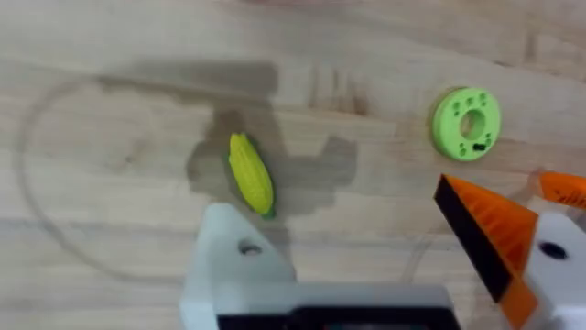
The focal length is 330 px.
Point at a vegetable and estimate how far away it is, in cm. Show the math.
Pixel: (251, 172)
Edge pixels: (233, 132), (269, 219)
Apparent span = √((269 − 233)² + (219 − 132)²) = 94 px
True span ≈ 9.8 cm
Depth = focal length × true span ÷ apparent span = 330 × 9.8 ÷ 94 = 34.4 cm
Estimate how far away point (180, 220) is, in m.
0.352
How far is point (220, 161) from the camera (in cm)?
35.2
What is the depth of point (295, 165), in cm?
37.4
